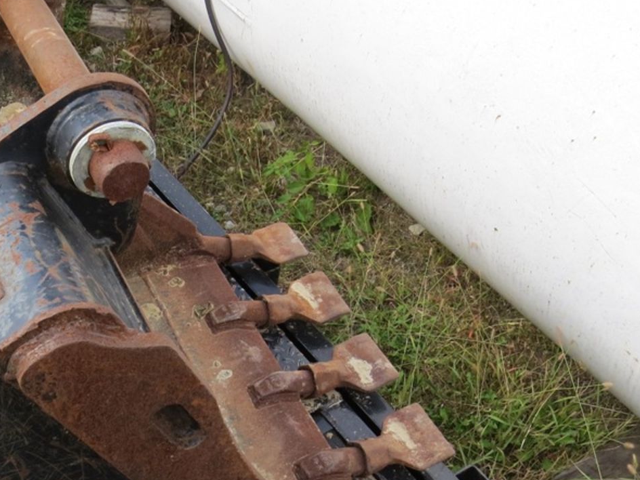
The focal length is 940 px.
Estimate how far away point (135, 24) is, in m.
3.68
